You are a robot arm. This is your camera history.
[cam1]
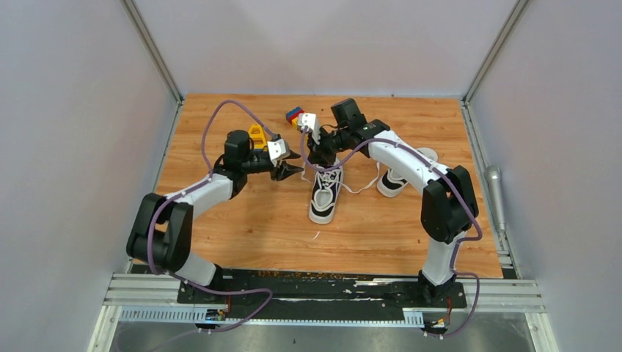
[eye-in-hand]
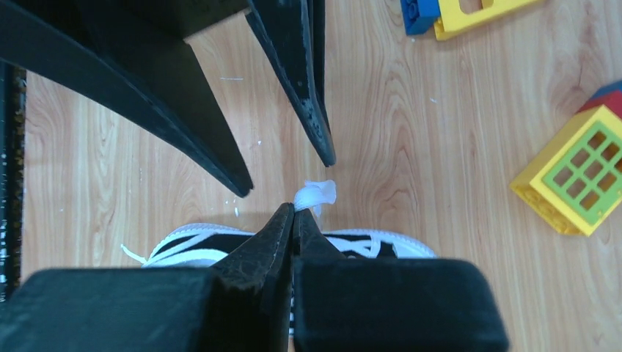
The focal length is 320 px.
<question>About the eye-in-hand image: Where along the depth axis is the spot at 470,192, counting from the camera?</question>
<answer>11.8 inches</answer>
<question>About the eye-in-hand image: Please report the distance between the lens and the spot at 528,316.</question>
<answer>11.3 inches</answer>
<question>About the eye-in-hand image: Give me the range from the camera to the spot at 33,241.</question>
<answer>12.0 inches</answer>
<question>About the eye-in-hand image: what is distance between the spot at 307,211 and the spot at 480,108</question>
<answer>10.0 inches</answer>
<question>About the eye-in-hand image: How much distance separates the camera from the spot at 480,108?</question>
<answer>12.0 inches</answer>
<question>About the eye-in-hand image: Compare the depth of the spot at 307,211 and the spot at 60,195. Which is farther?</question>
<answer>the spot at 60,195</answer>
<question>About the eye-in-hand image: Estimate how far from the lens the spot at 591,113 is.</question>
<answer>10.9 inches</answer>
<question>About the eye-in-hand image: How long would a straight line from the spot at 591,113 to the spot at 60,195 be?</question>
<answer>19.8 inches</answer>
